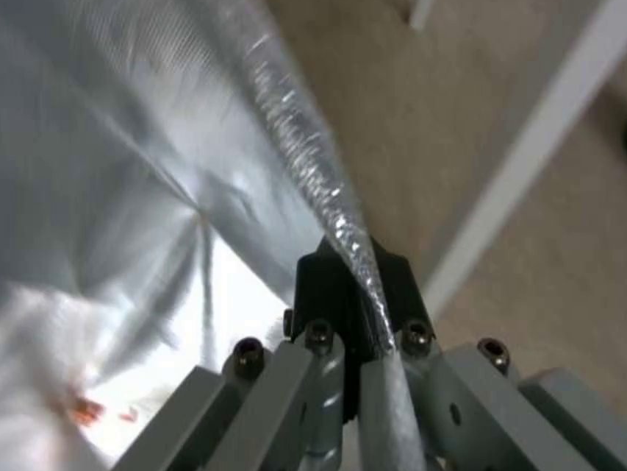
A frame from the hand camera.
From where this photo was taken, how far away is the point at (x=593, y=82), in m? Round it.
0.22
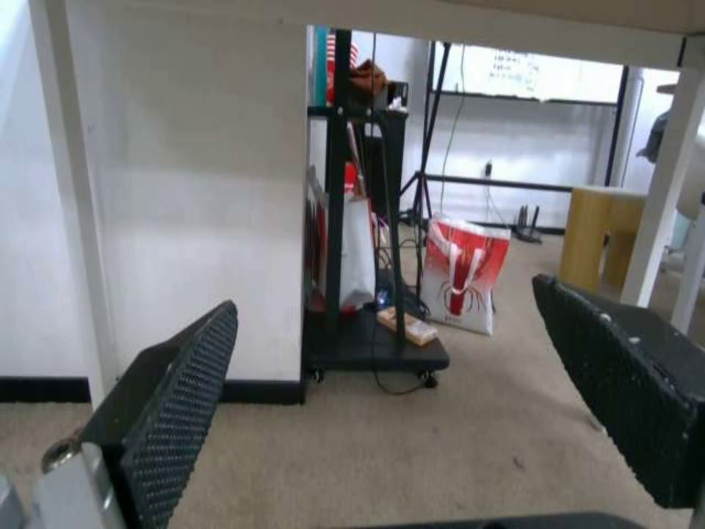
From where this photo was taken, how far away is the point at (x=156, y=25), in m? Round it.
0.70
